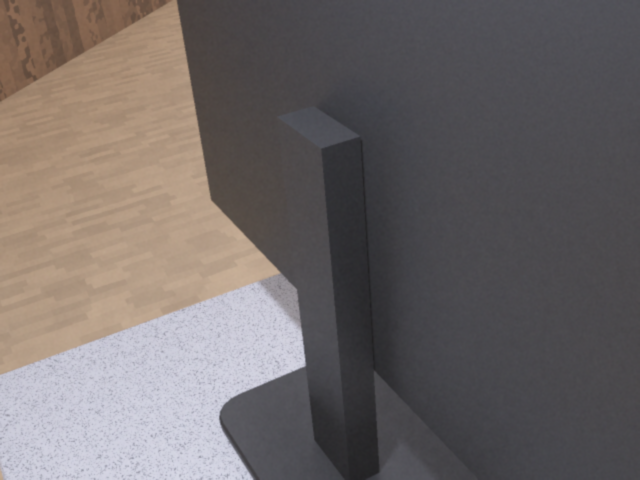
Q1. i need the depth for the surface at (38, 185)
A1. The distance between the lens and the surface at (38, 185) is 300.7 cm.

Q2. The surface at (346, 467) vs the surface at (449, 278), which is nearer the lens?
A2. Comparing the surface at (346, 467) and the surface at (449, 278), the smaller distance from the camera belongs to the surface at (449, 278).

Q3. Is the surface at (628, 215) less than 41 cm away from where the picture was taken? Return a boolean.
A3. True

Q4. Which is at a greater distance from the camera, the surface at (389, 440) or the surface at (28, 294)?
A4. Given the surface at (389, 440) and the surface at (28, 294), the farther one from the lens is the surface at (28, 294).

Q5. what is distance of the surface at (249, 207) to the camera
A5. The surface at (249, 207) is at a depth of 67.1 cm.

